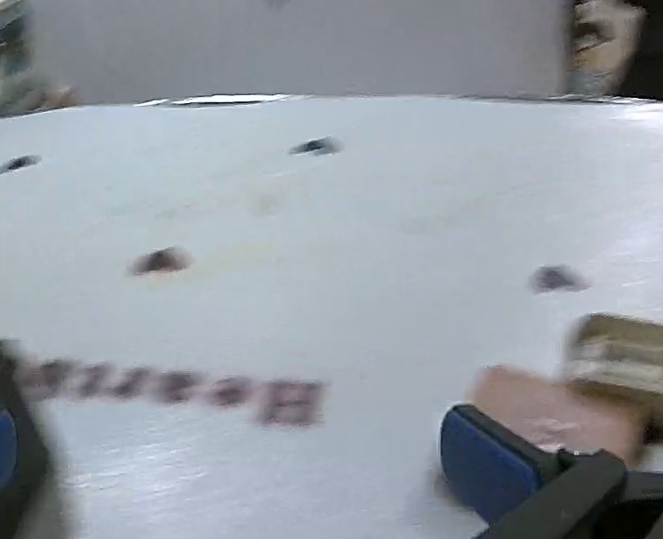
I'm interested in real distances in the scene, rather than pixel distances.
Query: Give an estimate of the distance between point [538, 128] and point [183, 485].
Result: 40.2 centimeters
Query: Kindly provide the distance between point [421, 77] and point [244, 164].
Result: 88.4 centimeters
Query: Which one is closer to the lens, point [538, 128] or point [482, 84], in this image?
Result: Point [538, 128]
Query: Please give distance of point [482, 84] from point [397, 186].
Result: 92.4 centimeters
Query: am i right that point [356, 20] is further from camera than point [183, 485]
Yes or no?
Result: Yes
